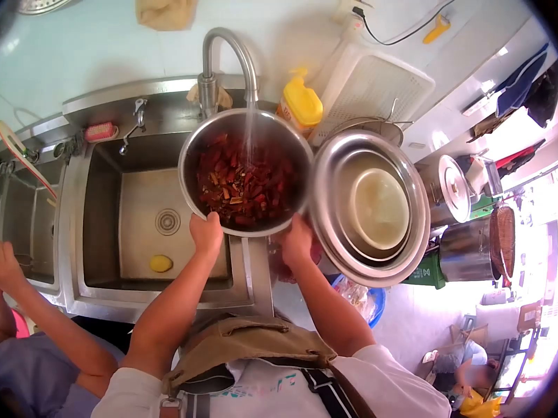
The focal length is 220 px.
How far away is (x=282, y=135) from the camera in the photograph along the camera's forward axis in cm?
57.0

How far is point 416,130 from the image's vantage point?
1.33 metres

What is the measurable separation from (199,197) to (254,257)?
0.743 feet

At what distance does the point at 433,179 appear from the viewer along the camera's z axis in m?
1.11

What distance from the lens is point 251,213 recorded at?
56.3 cm

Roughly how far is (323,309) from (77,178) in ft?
2.68

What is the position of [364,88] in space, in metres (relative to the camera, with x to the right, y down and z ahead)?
(0.320, -0.436, 0.651)

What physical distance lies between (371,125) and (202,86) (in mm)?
553

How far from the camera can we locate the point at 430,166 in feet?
3.85

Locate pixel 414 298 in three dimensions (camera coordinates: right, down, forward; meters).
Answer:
(1.366, 0.895, 1.694)

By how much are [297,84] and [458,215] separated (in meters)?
1.31

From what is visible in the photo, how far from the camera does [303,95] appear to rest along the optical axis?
503 millimetres

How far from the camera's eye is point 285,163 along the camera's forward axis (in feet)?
1.97

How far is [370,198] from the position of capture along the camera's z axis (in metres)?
0.67

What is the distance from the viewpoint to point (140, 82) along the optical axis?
444 millimetres

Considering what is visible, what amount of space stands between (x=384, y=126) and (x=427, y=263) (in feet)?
4.22

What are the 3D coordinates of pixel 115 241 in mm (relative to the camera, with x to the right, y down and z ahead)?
(-659, 137, 678)

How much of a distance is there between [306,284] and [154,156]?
96.6 cm
